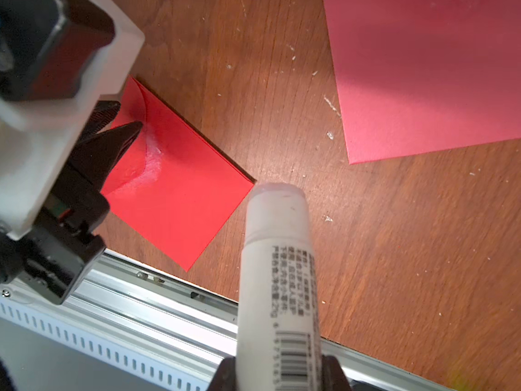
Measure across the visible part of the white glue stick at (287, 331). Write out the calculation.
Actual size ≈ 2.1 cm
Edges: (238, 331), (318, 331)
Apparent size = 318 − 238 = 80 px
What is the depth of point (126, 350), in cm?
32.7
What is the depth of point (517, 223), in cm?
18.2
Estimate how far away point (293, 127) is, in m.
0.193
